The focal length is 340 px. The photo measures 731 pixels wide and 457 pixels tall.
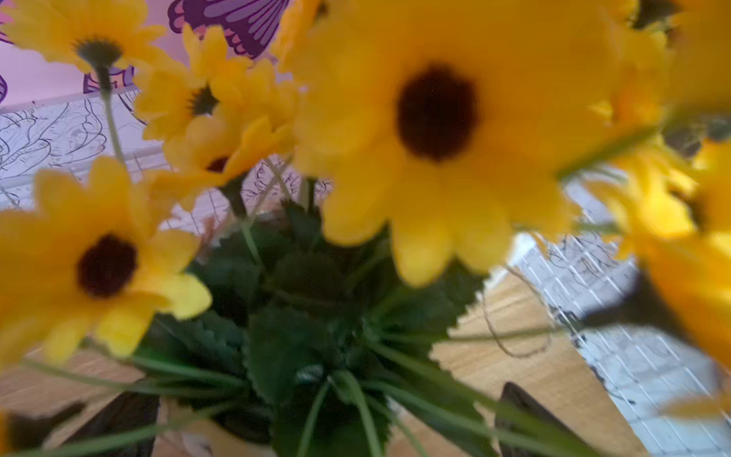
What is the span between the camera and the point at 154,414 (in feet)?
0.284

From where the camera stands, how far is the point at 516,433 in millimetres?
94

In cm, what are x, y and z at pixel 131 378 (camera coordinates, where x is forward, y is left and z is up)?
(15.8, 11.3, -6.8)

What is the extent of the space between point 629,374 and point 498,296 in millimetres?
79

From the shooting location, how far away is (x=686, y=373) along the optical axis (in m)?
0.219

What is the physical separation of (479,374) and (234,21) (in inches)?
12.95

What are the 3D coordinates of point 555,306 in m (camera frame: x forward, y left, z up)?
(0.227, -0.115, -0.044)

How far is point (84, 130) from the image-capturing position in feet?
0.796

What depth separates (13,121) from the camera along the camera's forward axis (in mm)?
238

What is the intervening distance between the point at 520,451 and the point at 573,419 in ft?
0.381

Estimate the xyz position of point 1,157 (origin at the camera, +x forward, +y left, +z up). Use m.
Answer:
(0.221, 0.270, 0.049)

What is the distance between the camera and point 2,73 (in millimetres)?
252

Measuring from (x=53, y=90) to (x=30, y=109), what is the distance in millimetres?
37

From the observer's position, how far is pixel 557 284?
0.772 ft

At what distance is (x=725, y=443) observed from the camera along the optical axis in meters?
0.203

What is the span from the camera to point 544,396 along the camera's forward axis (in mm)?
189
